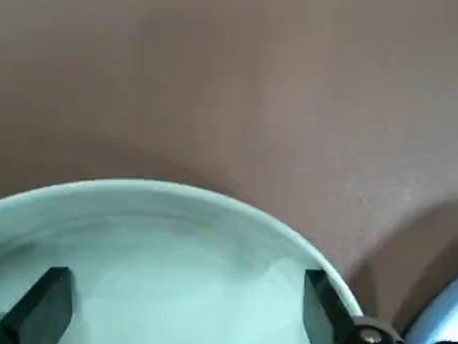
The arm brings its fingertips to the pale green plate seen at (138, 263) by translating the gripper 0.018 m left, 0.009 m up and 0.010 m back.
